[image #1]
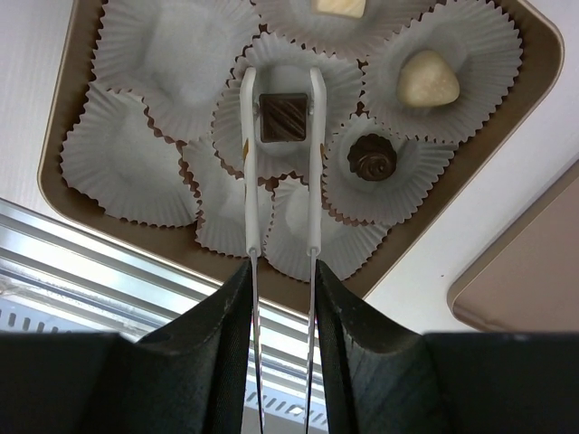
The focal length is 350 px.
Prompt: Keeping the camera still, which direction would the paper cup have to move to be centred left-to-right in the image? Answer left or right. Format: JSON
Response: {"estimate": "left"}

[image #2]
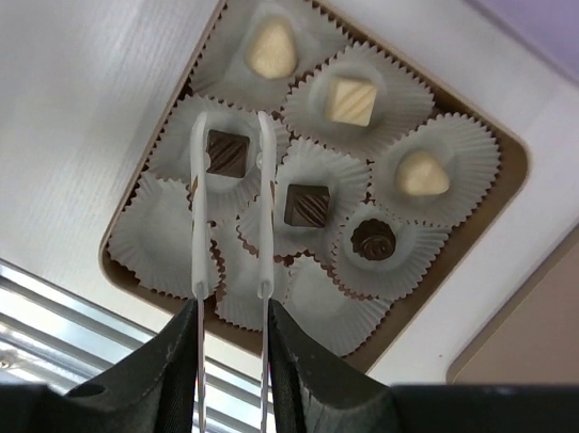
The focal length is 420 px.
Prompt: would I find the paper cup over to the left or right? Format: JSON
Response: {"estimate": "left"}

